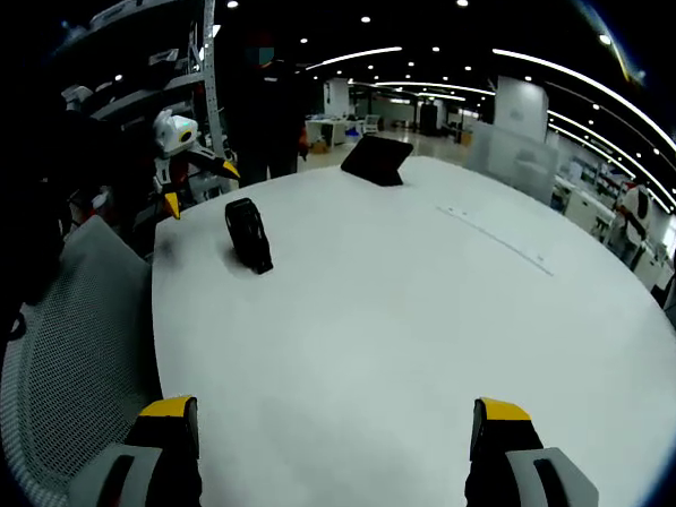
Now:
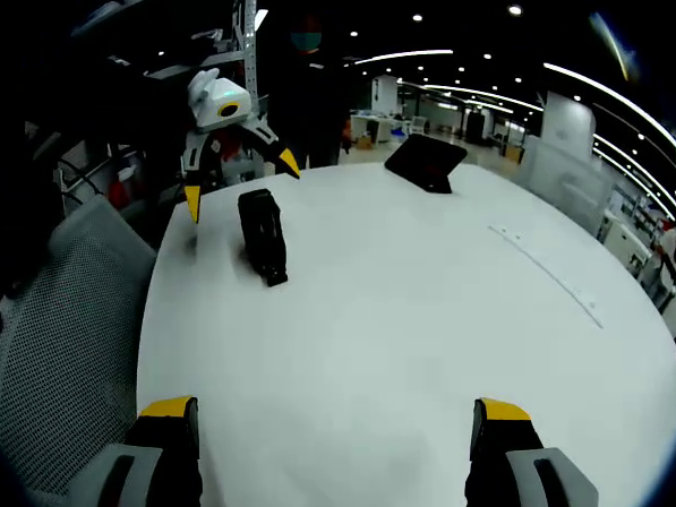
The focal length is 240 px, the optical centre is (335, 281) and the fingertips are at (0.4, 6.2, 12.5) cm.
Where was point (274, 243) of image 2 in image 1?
[260, 243]
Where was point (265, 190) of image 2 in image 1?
[246, 199]
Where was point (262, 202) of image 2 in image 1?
[245, 209]
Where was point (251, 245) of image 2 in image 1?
[239, 246]
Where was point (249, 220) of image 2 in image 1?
[238, 224]
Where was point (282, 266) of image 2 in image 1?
[268, 259]
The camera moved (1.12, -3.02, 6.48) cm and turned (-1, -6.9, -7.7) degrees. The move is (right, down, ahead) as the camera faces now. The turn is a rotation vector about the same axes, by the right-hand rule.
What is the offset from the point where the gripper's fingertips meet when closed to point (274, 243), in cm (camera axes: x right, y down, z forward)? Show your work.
In image 1: (260, 243)
Lens distortion: too large to triangulate
Estimated depth: about 27.1 cm
Right of the camera: about -7.1 cm
Down from the camera: about -4.4 cm
From the fingertips = (right, down, depth) - fingertips = (-7.1, -4.4, 27.1) - (0.4, 6.2, 12.5) = (-7.5, -10.6, 14.6) cm
Between the fingers? no
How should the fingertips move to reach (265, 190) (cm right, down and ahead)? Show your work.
In image 1: (246, 199)
Lens distortion: too large to triangulate
Estimated depth: about 28.1 cm
Right of the camera: about -9.0 cm
Down from the camera: about -11.6 cm
From the fingertips = (right, down, depth) - fingertips = (-9.0, -11.6, 28.1) - (0.4, 6.2, 12.5) = (-9.4, -17.8, 15.6) cm
Between the fingers? no
